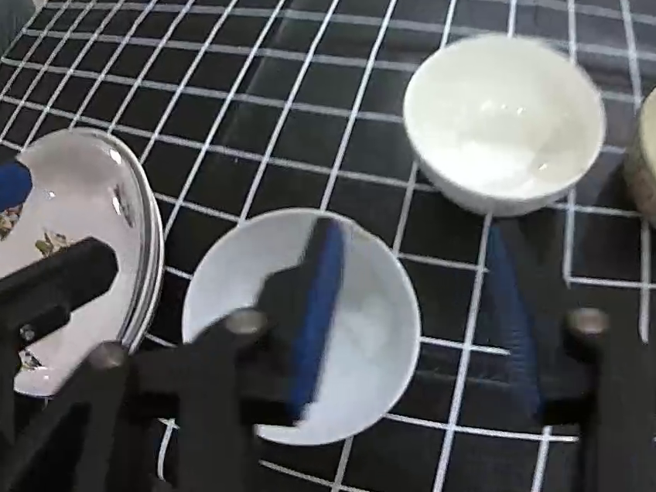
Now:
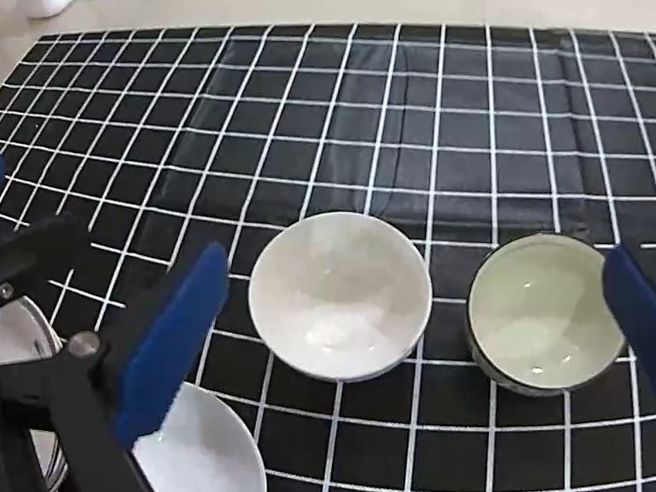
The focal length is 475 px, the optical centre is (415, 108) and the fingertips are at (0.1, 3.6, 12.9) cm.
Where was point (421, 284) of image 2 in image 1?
[588, 110]
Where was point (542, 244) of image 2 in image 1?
out of view
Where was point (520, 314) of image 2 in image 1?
out of view
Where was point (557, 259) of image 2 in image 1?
out of view
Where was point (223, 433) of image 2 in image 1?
[369, 272]
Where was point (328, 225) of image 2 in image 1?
[488, 47]
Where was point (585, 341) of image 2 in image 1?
out of view
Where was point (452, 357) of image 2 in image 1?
[605, 204]
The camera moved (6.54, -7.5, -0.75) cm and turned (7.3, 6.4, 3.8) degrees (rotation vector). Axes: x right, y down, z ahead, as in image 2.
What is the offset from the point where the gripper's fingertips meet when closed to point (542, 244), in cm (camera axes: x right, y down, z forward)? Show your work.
Same point in image 1: out of view, so can't triangulate
Estimated depth ~ 28.3 cm
Right of the camera ~ 8.0 cm
Down from the camera ~ 8.5 cm
From the fingertips = (right, down, depth) - fingertips = (8.0, 8.5, 28.3) - (0.1, 3.6, 12.9) = (7.9, 4.9, 15.4) cm
Would the fingertips close on that exact spot? no
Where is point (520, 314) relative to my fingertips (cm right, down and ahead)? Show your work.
Same point in image 1: out of view, so can't triangulate
Estimated depth ~ 28.6 cm
Right of the camera ~ 6.9 cm
Down from the camera ~ 13.5 cm
From the fingertips = (right, down, depth) - fingertips = (6.9, 13.5, 28.6) - (0.1, 3.6, 12.9) = (6.8, 9.9, 15.7) cm
Would the fingertips close on that exact spot? no
